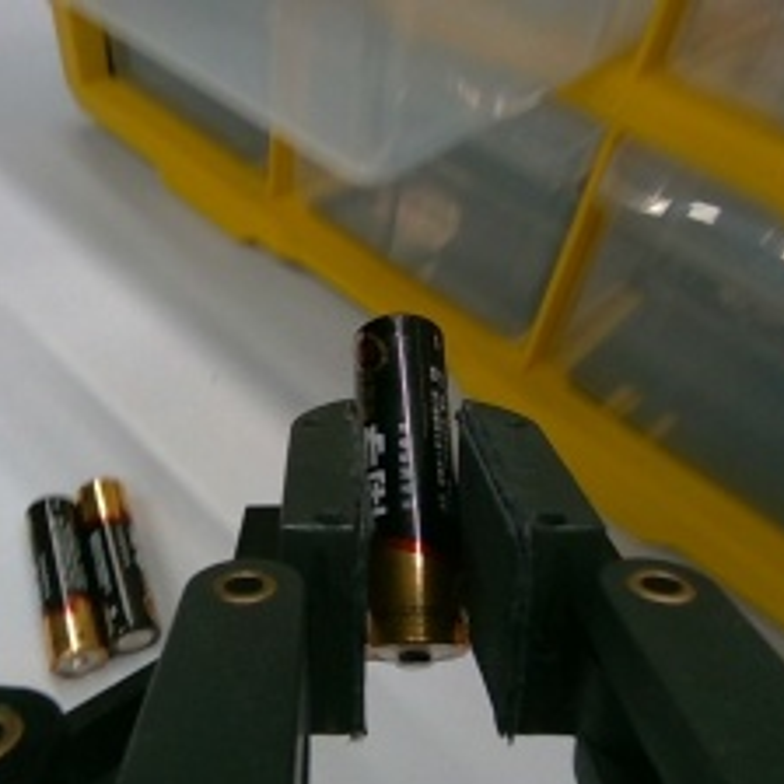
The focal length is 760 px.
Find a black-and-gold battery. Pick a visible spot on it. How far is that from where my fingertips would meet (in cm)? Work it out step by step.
Where the fingertips would meet: pixel (404, 478), depth: about 11.2 cm
Black-and-gold battery: pixel (120, 593), depth: about 19.5 cm
Forward = object depth - fingertip depth = 19.5 - 11.2 = 8.3 cm
Right of the fingertips: about -6.6 cm
Down from the fingertips: about 3.6 cm
Distance = sqrt(forward^2 + right^2 + down^2) = sqrt(8.3^2 + (-6.6)^2 + 3.6^2) = 11.2 cm
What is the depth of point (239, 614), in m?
0.068
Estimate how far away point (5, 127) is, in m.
0.355
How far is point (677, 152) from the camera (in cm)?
17.0
